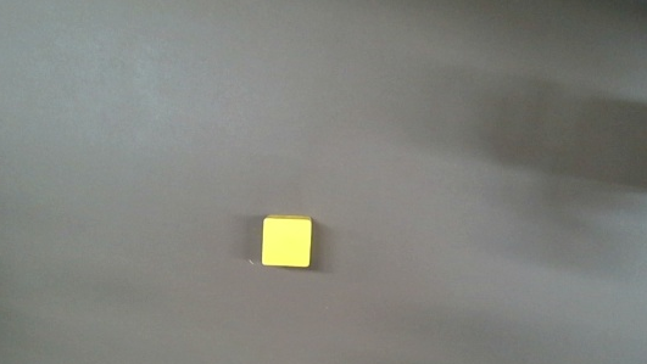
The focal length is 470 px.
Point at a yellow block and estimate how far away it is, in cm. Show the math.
Pixel: (285, 233)
Opposite edges: (286, 216), (286, 266)
Size in pixels = 266 − 216 = 50 px
Physical size ≈ 5.2 cm
Distance from the camera = focal length × physical size / size in pixels = 470 × 5.2 / 50 = 48.9 cm
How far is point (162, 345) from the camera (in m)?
0.551
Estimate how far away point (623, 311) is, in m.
0.533
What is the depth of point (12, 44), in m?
0.524
